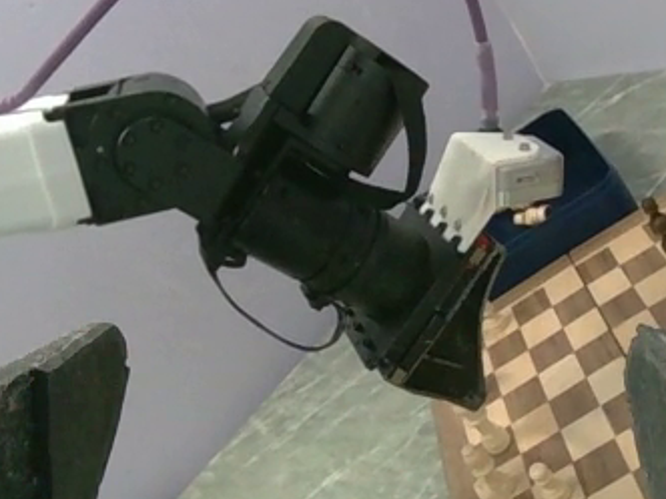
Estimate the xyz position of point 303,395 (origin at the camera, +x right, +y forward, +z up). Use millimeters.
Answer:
(-26, 836, -139)

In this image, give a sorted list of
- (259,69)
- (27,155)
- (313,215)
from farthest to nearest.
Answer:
(259,69) > (313,215) > (27,155)

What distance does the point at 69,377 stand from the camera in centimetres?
13.1

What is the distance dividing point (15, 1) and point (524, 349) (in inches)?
20.73

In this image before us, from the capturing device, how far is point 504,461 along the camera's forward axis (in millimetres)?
557

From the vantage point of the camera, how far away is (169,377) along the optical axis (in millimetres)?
857

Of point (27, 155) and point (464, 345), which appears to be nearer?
point (27, 155)

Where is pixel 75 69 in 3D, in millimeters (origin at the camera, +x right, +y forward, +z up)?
(-230, 803, 163)

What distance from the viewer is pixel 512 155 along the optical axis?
1.480ft

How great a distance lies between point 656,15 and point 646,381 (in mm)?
792

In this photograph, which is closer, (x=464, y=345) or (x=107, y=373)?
(x=107, y=373)

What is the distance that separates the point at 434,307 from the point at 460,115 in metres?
0.561

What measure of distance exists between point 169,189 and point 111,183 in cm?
2.6

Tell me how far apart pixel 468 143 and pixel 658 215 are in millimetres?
240

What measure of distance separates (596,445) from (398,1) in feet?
1.961

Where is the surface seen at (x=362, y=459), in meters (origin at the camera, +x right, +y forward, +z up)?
(0.025, 0.700, -0.169)

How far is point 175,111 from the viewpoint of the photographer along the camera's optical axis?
16.09 inches

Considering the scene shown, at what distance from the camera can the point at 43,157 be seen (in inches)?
15.86

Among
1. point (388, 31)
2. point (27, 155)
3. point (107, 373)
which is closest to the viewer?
point (107, 373)

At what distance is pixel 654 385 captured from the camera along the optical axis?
130mm

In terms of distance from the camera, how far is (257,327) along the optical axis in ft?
2.914

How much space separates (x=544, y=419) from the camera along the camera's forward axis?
1.833 feet

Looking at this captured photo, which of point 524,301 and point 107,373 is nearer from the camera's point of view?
point 107,373
